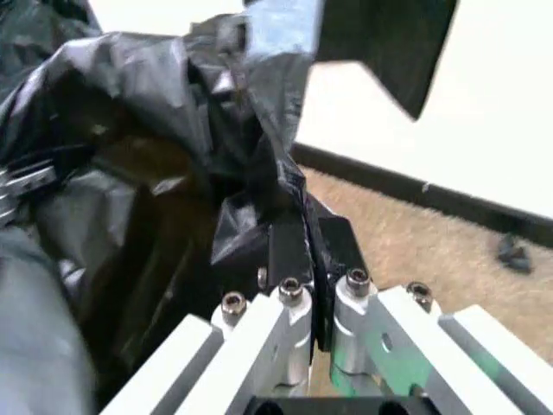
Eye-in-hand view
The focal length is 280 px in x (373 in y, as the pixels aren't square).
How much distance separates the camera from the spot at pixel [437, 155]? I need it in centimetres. I'd estimate 49.0 cm.
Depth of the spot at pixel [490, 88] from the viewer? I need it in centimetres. Looks like 39.1 cm.
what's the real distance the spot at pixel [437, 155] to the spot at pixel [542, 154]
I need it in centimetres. ~13.6 cm
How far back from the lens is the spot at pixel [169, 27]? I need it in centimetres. It's 59.2 cm away.
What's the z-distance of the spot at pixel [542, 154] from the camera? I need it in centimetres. It's 40.9 cm away.
